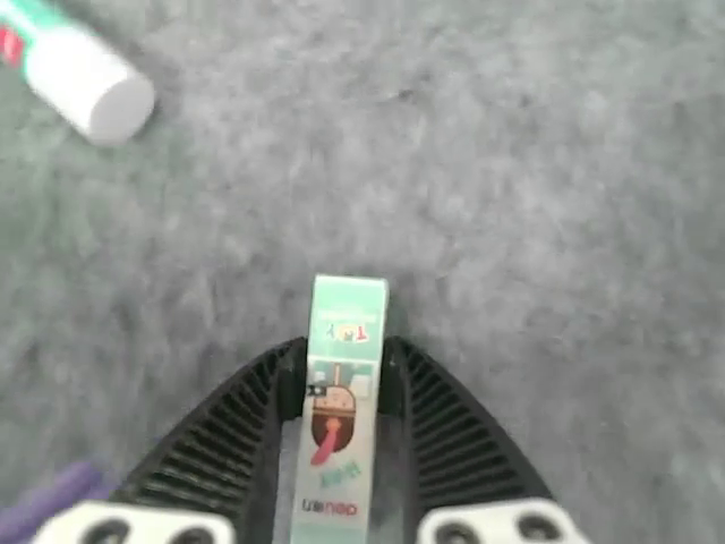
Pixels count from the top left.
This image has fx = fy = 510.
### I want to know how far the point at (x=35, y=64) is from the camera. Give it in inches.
around 4.8 in

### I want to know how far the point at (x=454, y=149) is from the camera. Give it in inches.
around 5.0 in

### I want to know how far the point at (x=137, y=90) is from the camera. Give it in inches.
around 5.0 in

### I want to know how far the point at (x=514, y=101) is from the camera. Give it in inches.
around 5.0 in

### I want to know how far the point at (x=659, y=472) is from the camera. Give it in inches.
around 4.5 in

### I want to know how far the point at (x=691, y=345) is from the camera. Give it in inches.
around 4.6 in

